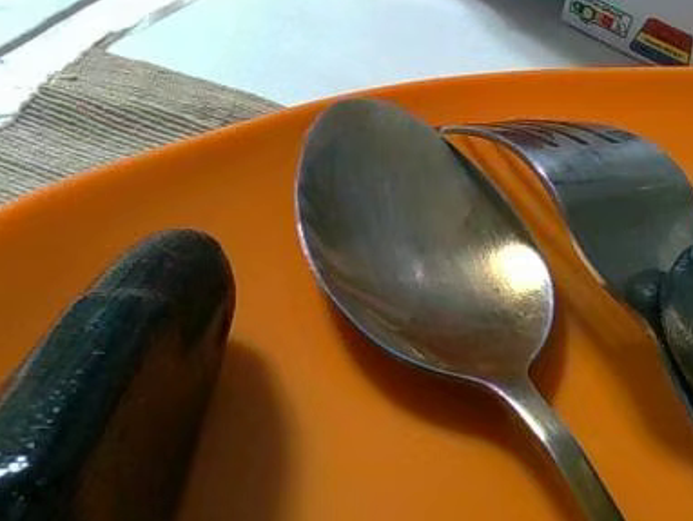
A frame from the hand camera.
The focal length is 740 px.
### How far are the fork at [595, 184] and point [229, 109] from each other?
Taking depth into account, the fork at [595, 184] and point [229, 109] are 83 mm apart.

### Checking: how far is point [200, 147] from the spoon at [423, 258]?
distance from point [200, 147] to the spoon at [423, 258] is roughly 44 mm

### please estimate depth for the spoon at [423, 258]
The z-distance from the camera to the spoon at [423, 258] is 113 mm.

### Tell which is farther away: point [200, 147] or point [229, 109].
Between point [200, 147] and point [229, 109], the one lying at greater depth is point [229, 109].

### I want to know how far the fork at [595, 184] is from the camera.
The estimated depth of the fork at [595, 184] from the camera is 112 mm.

